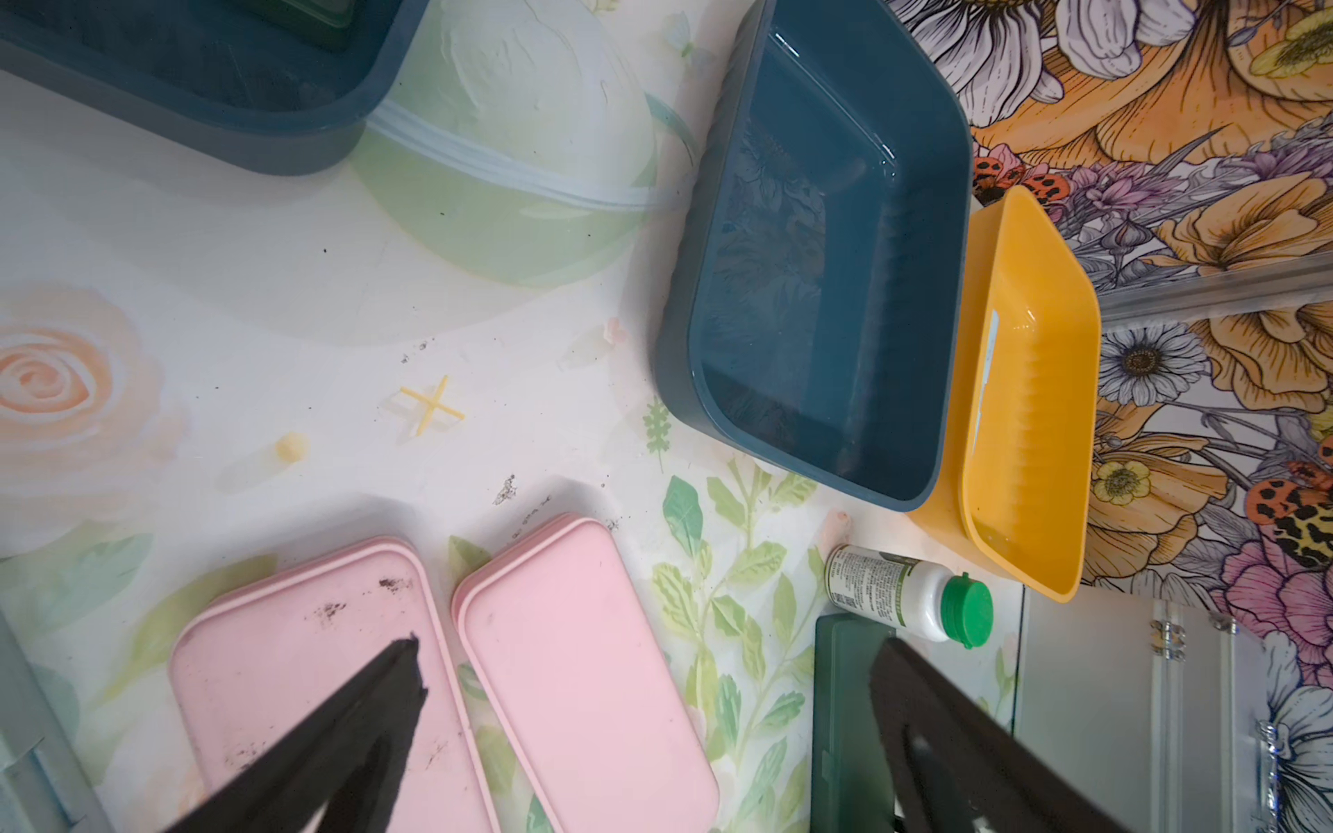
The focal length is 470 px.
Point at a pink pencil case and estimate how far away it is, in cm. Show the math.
Position in the image: (562, 649)
Edge pixels: (505, 729), (664, 660)
Size in the image = √((664 − 505)² + (729 − 660)²) = 173 px
Real size ≈ 8.7 cm
Depth = focal length × real size / size in the image = 470 × 8.7 / 173 = 23.6 cm
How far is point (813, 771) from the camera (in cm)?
35.9
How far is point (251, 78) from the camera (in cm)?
21.3
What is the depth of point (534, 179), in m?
0.280
